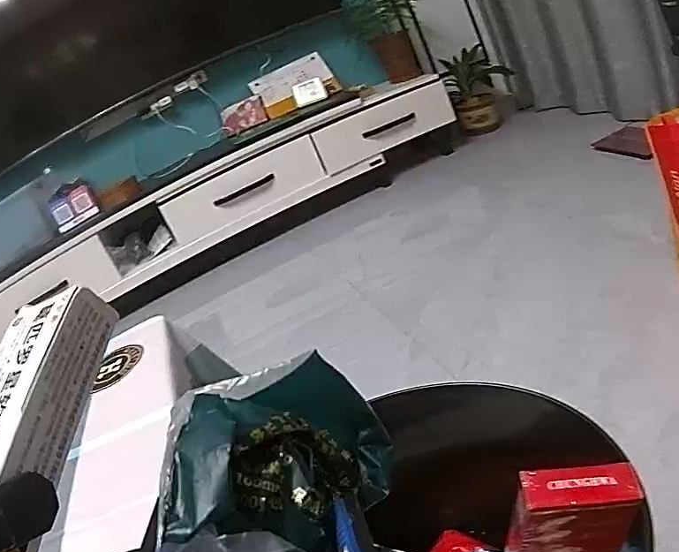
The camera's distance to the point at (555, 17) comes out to 203 centimetres.
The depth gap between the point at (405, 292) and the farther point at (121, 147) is 65 centimetres.
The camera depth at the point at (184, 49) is 195 centimetres.
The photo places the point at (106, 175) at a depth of 200 centimetres.
